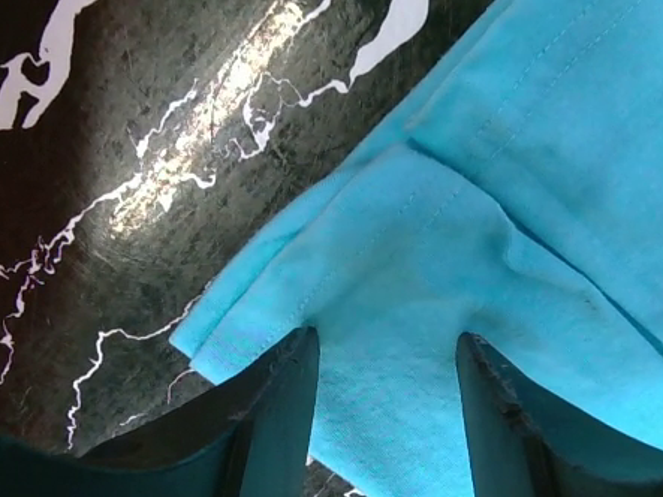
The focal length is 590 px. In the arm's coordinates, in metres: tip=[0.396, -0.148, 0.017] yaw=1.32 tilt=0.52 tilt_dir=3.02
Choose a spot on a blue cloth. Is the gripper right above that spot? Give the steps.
Blue cloth: at (650, 120)
Going straight down, the gripper lands at: (388, 344)
Gap right in the picture ≈ 0.057 m
Gap up in the picture ≈ 0.059 m
Picture right, in the arm's axes = (cos(yaw), sin(yaw)) = (cos(1.32), sin(1.32)) = (0.248, 0.969)
Picture up, in the arm's axes = (-sin(yaw), cos(yaw)) = (-0.969, 0.248)
Move = gap right * picture right + gap up * picture up = 0.057 * (0.248, 0.969) + 0.059 * (-0.969, 0.248) = (-0.043, 0.070) m
New position = tip + move = (0.396, -0.148) + (-0.043, 0.070) = (0.353, -0.078) m
Length of the move = sqrt((-0.043)^2 + 0.070^2) = 0.082 m
Lined up (within 0.02 m)? 0.082 >= 0.02, so no
